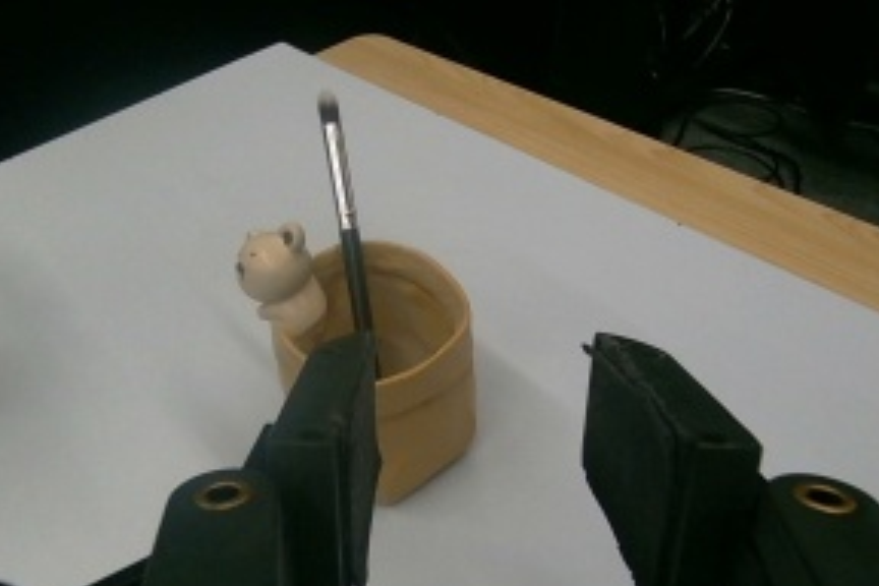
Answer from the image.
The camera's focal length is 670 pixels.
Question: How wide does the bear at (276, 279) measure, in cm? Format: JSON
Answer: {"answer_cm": 2.3}

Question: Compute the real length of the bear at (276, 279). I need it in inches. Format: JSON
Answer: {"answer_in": 1.5}

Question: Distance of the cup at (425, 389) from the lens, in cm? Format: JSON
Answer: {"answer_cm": 22.4}

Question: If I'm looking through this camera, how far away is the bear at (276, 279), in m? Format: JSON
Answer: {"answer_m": 0.226}

